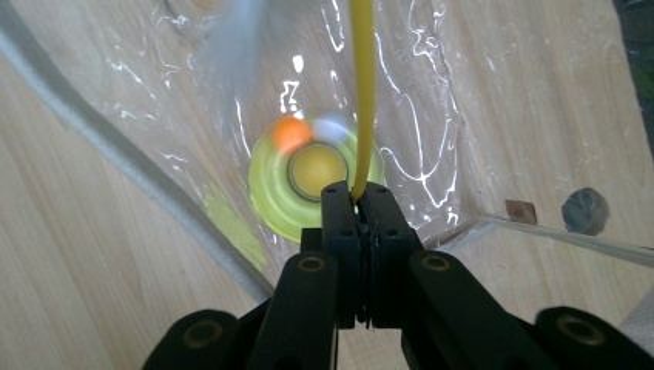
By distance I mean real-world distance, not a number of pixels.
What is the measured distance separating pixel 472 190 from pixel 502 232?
1.98 inches

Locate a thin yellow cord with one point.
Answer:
(363,93)

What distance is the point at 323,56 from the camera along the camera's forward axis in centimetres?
27.0

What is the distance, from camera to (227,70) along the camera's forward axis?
26.1 cm

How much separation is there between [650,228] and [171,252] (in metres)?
0.45

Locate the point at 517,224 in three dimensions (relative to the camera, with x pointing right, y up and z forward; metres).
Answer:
(0.153, -0.032, 0.266)

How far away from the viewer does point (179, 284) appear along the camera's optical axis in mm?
268

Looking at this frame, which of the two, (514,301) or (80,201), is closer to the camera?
(80,201)

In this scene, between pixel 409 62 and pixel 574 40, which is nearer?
pixel 409 62

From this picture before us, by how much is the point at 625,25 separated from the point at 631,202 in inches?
6.60

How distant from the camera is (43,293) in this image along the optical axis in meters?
0.25

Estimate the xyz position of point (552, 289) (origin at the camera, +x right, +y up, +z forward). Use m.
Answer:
(0.217, -0.100, 0.318)

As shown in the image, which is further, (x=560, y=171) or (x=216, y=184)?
(x=560, y=171)

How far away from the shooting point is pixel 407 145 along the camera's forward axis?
286 millimetres

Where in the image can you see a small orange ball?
(290, 133)

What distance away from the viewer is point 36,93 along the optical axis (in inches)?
9.58

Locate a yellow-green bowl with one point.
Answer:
(312,188)

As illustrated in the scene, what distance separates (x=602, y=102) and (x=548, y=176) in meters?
0.09

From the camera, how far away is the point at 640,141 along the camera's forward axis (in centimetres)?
32.1

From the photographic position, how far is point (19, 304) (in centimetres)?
25.1
